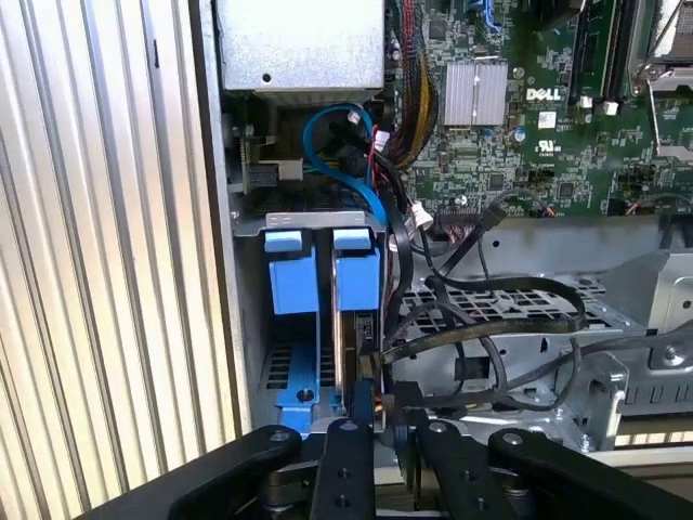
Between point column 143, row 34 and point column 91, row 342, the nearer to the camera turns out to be point column 143, row 34.
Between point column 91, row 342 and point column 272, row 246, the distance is 10.5 inches.
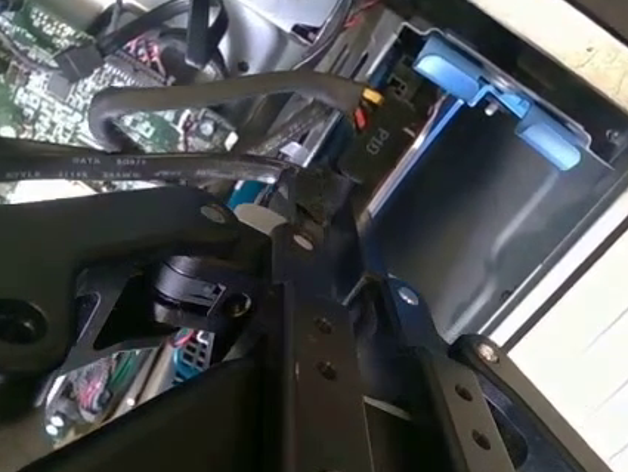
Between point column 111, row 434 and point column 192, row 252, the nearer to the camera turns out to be point column 111, row 434.
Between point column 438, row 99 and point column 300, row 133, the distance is 1.8 inches.
